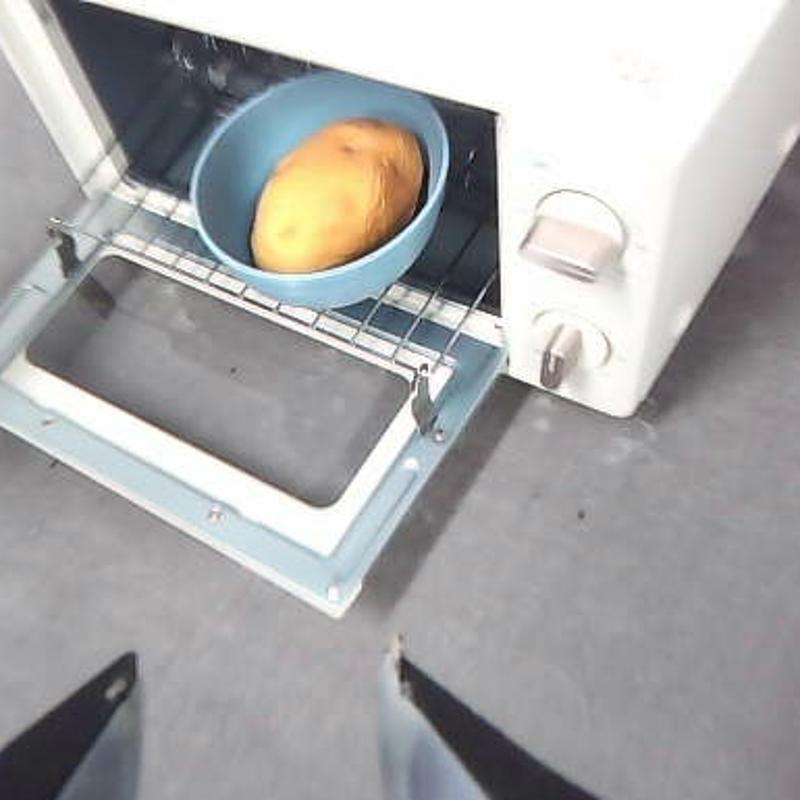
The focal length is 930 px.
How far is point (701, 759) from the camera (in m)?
0.408
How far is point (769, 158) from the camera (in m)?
0.448
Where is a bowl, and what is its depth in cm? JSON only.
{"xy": [242, 150], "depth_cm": 46.0}
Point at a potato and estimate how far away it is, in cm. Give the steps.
Pixel: (339, 196)
Endpoints: (337, 121), (337, 264)
Span in pixels = 264 - 121 = 143 px
True span ≈ 6.7 cm
Distance from the camera = focal length × true span / span in pixels = 930 × 6.7 / 143 = 43.6 cm
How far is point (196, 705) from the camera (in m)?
0.476
